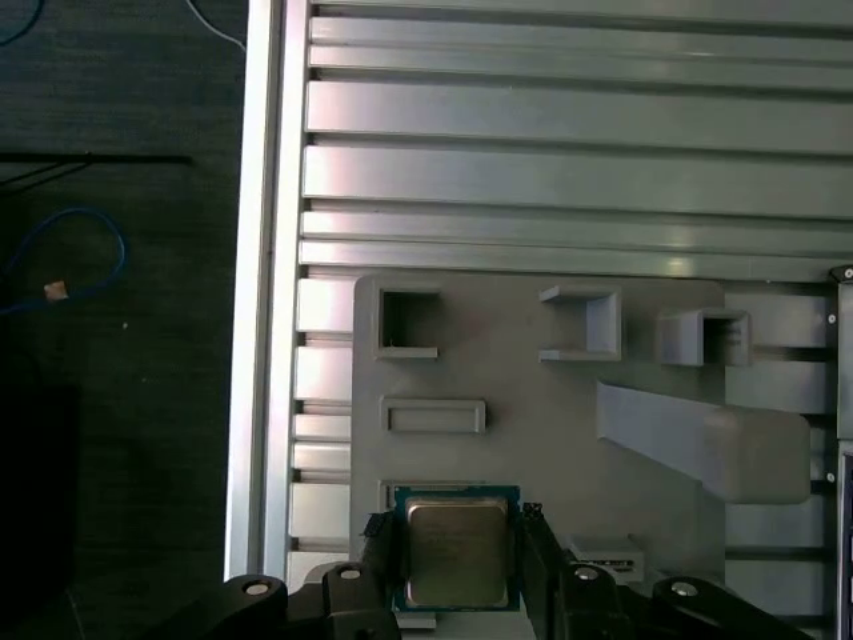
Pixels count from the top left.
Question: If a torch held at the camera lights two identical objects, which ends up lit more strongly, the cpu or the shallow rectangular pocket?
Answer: the cpu

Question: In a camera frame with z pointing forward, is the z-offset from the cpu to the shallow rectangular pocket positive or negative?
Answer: positive

